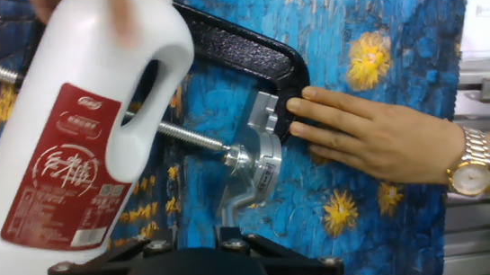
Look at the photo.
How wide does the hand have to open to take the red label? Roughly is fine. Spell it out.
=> Nine centimetres
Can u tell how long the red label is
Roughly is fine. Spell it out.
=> Thirteen centimetres
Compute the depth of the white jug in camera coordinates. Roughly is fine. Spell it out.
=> Thirty-one centimetres
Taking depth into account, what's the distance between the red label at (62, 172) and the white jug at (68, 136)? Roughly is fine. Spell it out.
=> Three centimetres
